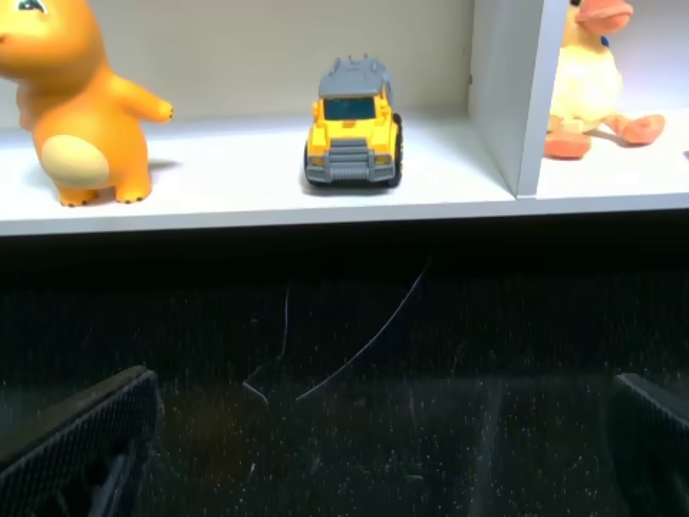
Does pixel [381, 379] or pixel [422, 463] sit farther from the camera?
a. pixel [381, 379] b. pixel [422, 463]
a
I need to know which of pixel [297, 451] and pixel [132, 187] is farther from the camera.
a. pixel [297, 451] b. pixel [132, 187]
b
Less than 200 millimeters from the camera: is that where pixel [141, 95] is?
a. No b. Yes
a
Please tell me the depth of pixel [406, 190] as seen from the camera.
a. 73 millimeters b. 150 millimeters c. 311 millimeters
c
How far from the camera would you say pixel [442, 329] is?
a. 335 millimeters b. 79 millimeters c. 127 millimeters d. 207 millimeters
a
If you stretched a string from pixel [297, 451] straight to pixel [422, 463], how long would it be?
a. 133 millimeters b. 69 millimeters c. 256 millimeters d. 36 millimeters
b
